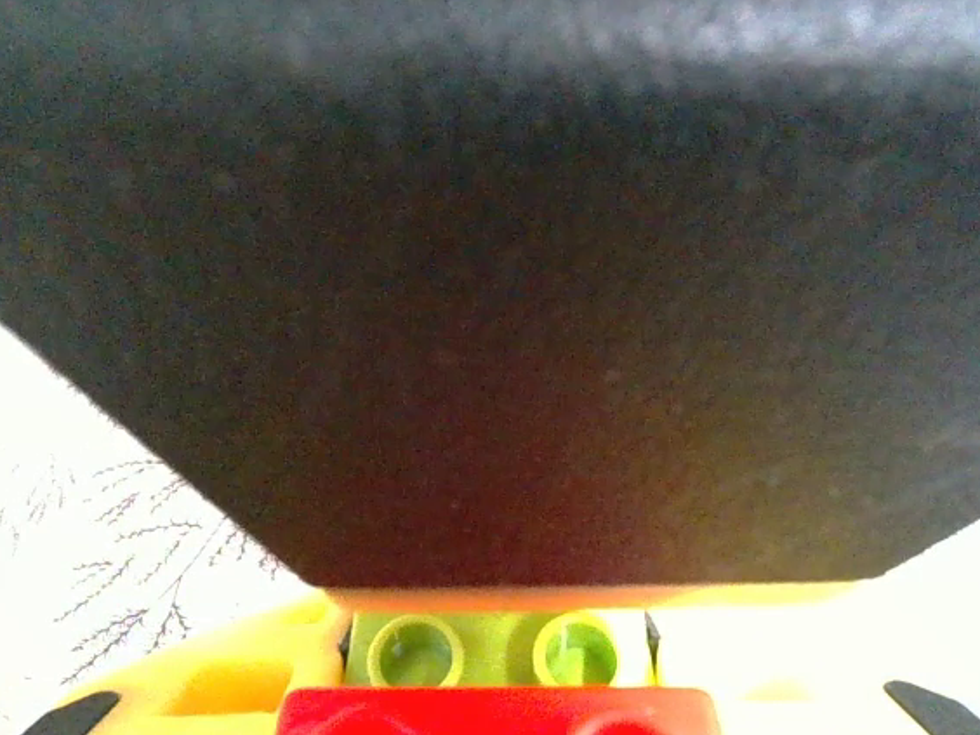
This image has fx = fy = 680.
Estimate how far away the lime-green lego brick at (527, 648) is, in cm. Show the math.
Real size ≈ 3.2 cm
Endpoints: (350, 648), (647, 648)
Size in pixels = 647 - 350 = 297 px
Distance = focal length * real size / size in pixels = 680 * 3.2 / 297 = 7.3 cm
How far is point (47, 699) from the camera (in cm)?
16.9
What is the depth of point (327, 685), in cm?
6.7
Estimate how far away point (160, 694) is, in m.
0.064
